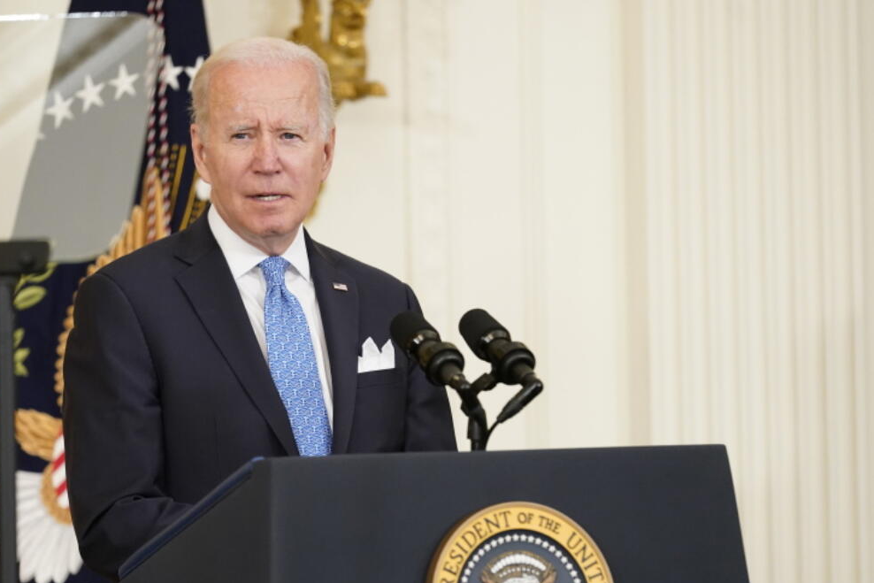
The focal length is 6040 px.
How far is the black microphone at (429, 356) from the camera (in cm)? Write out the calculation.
Edge pixels: (398, 314), (464, 388)
Actual size across the view ≈ 11.6 cm
Size in the image = √((464 − 398)² + (388 − 314)²) = 99 px
Depth = focal length × actual size ÷ size in the image = 6040 × 11.6 ÷ 99 = 707.7 cm
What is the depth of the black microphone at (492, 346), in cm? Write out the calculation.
Edge pixels: (463, 315), (527, 379)
Actual size across the view ≈ 10.7 cm
Size in the image = √((527 − 463)² + (379 − 315)²) = 91 px
Depth = focal length × actual size ÷ size in the image = 6040 × 10.7 ÷ 91 = 710.2 cm
